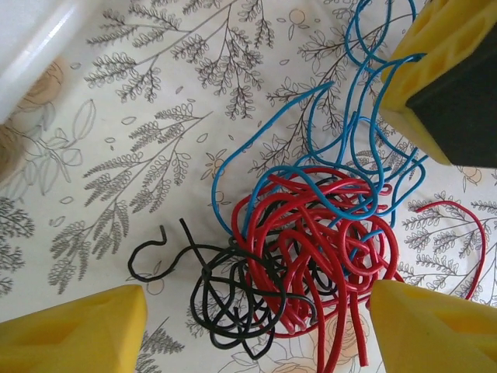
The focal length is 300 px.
<question>If the end effector travels 10 cm straight along where it's pointed, does it stop short of the white container at x=36, y=27? Write 1 for yes and 0 for no.</question>
<answer>0</answer>
<question>Point the gripper at the white container at x=36, y=27: going by the camera picture, up or down?</question>
<answer>up</answer>
<question>lateral delta fingertips to the white container at x=36, y=27</question>
<answer>left: 8.4 cm</answer>
